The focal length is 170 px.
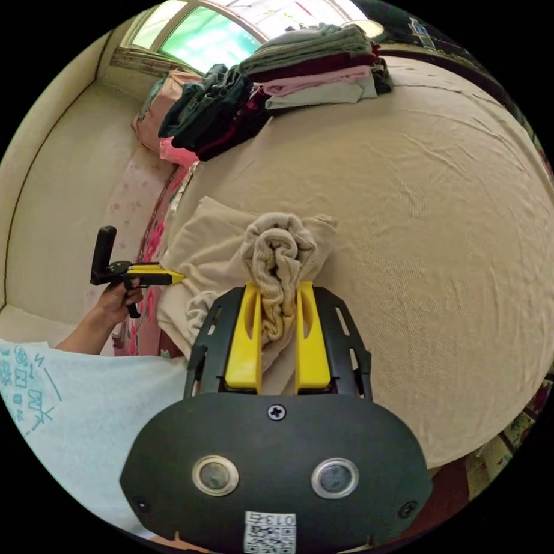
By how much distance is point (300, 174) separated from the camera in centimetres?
29.8

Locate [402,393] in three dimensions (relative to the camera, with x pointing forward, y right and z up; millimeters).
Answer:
(133, 149, -135)

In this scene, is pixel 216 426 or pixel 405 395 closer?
pixel 216 426

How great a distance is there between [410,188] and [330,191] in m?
0.13

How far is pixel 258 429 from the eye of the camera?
0.125 ft

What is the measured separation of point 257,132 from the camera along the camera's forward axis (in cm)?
45.4

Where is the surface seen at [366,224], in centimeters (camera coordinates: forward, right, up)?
(20.9, 12.4, 7.4)

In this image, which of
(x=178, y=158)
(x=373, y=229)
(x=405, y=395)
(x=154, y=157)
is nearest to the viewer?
(x=405, y=395)

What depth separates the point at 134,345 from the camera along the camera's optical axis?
1108mm

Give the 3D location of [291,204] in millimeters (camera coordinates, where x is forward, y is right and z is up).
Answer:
(294, 26, 134)

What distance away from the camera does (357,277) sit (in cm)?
20.2

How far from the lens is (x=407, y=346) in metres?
0.15

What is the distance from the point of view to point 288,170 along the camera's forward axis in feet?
1.05

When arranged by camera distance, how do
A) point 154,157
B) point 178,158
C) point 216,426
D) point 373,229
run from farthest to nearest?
point 154,157, point 178,158, point 373,229, point 216,426

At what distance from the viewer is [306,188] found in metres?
0.28

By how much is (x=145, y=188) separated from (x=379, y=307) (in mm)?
2576

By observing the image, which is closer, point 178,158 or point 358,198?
point 358,198

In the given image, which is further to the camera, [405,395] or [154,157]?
[154,157]

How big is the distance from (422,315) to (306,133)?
17.33 inches

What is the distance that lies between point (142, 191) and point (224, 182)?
2052 mm

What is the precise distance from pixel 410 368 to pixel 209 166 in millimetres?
879

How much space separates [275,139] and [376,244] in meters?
0.42

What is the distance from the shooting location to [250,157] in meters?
0.43
